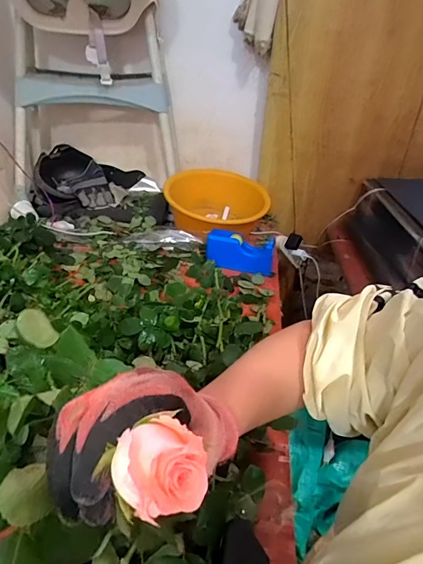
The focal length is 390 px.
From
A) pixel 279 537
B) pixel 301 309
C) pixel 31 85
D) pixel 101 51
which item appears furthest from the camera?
pixel 301 309

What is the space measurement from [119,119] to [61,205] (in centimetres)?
42.5

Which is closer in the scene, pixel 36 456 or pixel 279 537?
pixel 279 537

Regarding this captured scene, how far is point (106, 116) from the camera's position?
5.038 feet

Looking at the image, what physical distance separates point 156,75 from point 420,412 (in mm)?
1378

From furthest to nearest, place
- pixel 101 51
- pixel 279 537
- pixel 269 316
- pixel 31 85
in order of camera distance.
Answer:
1. pixel 31 85
2. pixel 101 51
3. pixel 269 316
4. pixel 279 537

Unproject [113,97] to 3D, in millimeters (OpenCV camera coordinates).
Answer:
(-334, -629, 1324)

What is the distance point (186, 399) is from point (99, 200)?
4.377ft

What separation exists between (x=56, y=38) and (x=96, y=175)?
0.51 m

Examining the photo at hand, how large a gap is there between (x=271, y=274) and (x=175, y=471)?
3.585 feet

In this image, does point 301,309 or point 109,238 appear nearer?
point 109,238

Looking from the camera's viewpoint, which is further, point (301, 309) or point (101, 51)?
point (301, 309)

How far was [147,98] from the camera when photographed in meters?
1.33

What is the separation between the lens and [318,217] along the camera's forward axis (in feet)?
5.30

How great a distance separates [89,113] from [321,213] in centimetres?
101.4

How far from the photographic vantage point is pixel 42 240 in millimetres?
1180

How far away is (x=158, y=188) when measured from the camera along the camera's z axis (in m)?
1.68

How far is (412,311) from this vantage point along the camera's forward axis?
0.31 m

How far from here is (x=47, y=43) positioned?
1.33 metres

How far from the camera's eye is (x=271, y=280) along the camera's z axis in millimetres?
1186

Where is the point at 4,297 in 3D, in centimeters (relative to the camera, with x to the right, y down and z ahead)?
(-44.3, 3.4, 83.0)

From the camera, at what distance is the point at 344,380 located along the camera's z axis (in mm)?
353

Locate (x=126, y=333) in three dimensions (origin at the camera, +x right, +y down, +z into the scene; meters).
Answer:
(-0.164, 0.098, 0.748)
